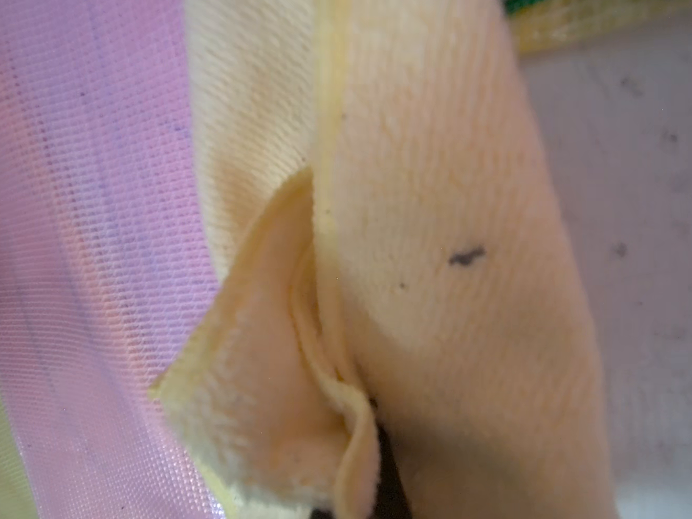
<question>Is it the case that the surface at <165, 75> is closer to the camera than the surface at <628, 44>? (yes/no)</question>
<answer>No</answer>
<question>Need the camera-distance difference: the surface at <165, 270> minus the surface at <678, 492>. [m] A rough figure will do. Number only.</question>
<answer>0.04</answer>
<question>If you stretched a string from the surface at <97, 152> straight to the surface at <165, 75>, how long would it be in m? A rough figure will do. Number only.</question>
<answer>0.04</answer>
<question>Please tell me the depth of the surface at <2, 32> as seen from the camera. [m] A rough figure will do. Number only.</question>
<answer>0.13</answer>
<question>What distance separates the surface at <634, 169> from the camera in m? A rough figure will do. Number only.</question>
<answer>0.07</answer>
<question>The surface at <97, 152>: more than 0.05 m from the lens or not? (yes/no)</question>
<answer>Yes</answer>
